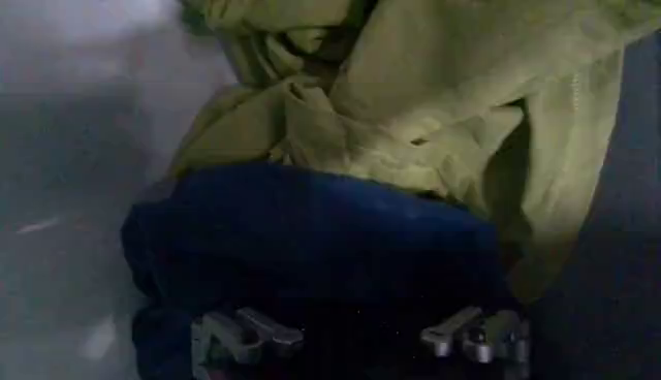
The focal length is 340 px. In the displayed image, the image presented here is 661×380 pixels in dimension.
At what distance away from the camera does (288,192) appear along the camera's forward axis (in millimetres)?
152

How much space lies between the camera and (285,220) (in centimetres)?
15.2

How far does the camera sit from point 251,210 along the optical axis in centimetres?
15.4

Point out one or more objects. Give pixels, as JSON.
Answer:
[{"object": "dark navy-blue garment", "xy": [311, 248]}, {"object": "clothes", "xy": [351, 195]}, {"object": "lime yellow-green garment", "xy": [414, 94]}]
